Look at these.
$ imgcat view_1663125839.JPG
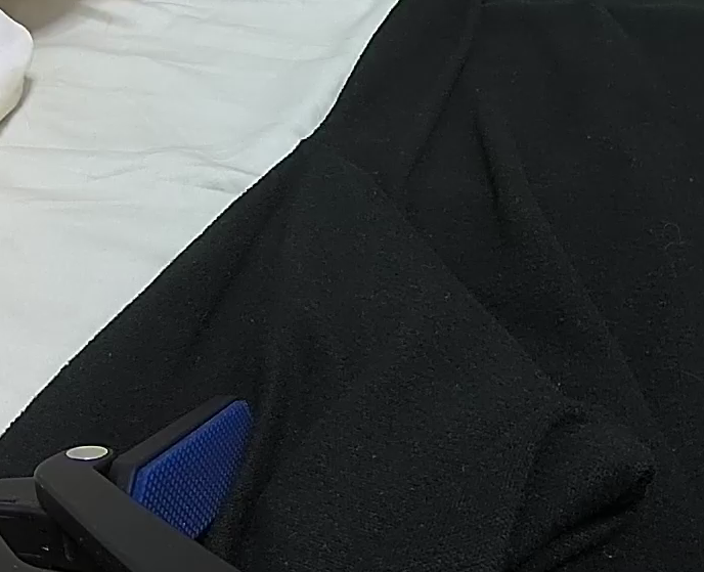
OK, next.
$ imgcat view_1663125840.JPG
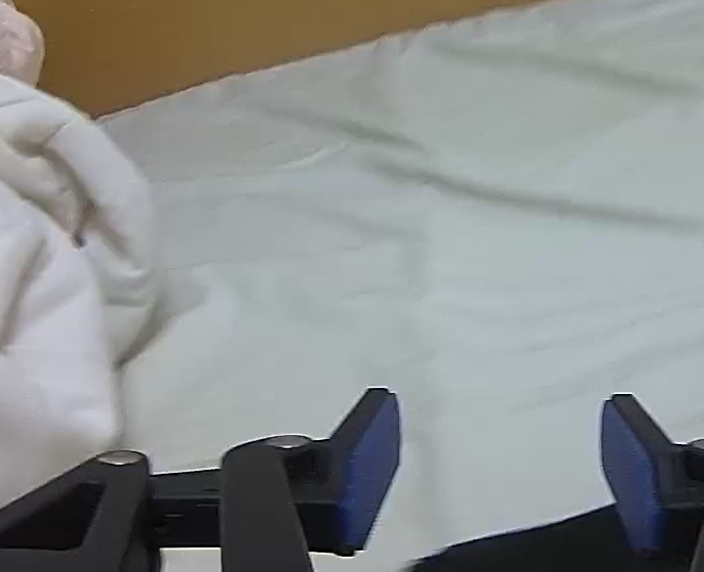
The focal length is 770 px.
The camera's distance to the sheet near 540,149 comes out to 51.6 centimetres.
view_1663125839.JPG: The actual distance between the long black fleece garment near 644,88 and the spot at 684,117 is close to 2.2 centimetres.
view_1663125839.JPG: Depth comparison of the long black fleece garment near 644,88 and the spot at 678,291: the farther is the long black fleece garment near 644,88.
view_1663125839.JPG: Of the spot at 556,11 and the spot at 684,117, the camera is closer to the spot at 684,117.
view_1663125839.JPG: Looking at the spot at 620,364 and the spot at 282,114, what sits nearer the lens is the spot at 620,364.
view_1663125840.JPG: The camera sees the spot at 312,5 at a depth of 86.1 centimetres.
